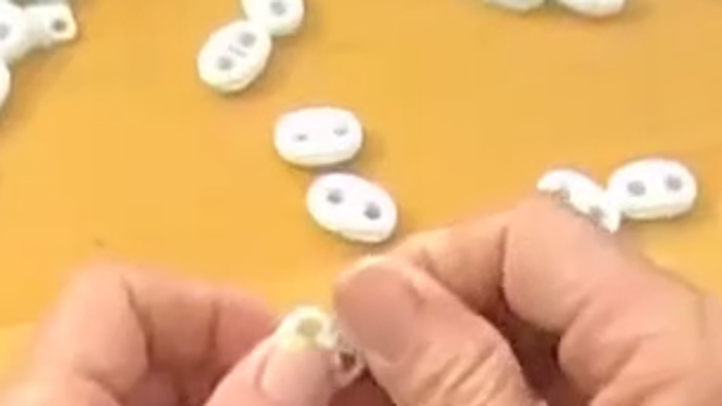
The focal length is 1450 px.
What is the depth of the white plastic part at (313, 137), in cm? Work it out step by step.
Opposite edges: (273, 137), (364, 137)
True size ~ 2.4 cm
Size in pixels = 364 - 273 = 91 px
Depth = focal length * true size / size in pixels = 1450 * 2.4 / 91 = 38.2 cm
